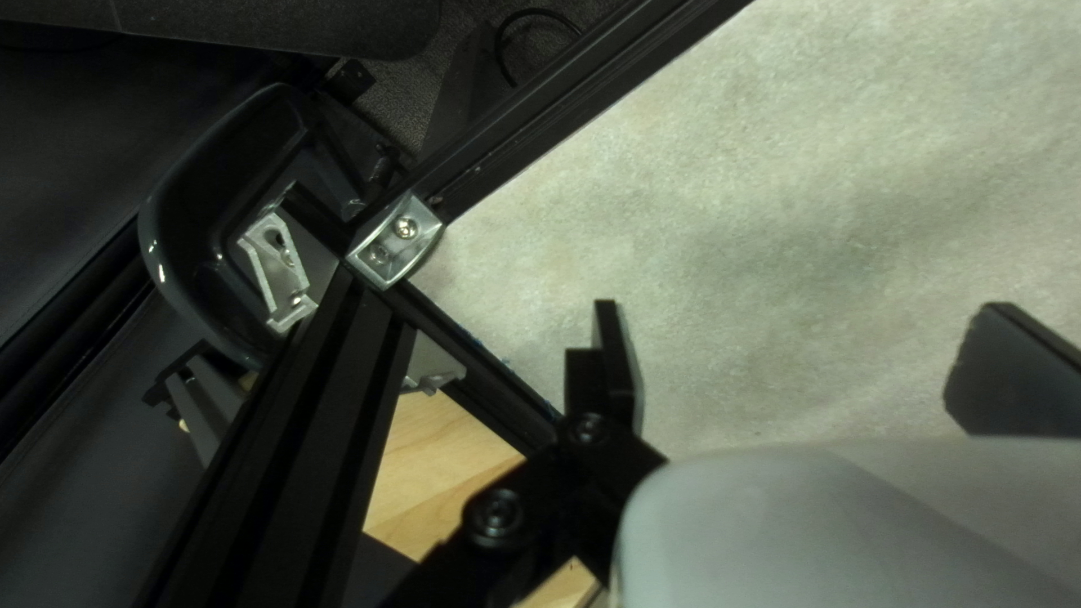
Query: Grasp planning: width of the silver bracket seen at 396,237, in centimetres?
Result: 2.3
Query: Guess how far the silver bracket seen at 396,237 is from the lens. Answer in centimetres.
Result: 22.6
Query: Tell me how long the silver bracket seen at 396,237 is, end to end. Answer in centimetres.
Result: 3.5
